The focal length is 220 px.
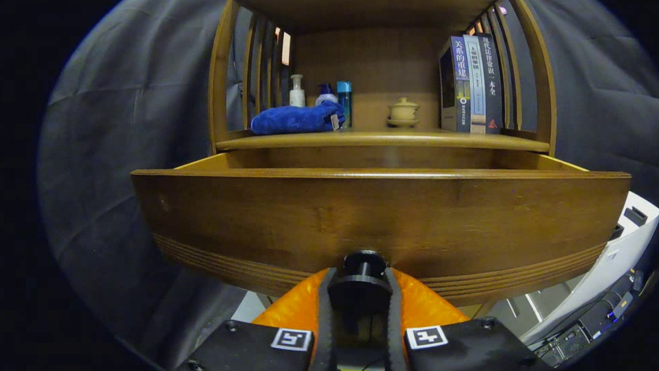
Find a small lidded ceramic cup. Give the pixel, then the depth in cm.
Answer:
[402, 111], 50.8 cm

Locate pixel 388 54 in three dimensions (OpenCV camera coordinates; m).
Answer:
(0.159, -0.446, 0.539)

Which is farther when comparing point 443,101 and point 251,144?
point 443,101

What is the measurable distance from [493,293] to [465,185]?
0.124 meters

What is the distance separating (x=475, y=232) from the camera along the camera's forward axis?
0.122 metres

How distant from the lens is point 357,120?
640 mm

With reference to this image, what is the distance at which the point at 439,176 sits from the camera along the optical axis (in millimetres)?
115

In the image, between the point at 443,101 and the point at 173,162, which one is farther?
the point at 173,162

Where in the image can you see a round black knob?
(362,272)

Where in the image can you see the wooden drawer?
[381, 221]

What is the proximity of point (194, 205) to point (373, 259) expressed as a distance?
15.5 centimetres

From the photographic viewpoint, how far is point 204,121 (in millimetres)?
839

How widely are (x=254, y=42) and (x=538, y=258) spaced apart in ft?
2.167

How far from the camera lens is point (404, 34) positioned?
49.8cm

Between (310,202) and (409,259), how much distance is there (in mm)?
81

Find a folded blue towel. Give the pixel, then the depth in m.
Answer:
(296, 118), 0.417 m

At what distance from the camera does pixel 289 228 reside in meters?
0.152

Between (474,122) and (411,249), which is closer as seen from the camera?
(411,249)

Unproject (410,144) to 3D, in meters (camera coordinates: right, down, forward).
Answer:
(0.108, -0.064, 0.285)

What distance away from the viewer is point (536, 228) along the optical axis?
109 mm

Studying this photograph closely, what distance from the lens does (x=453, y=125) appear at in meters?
0.398
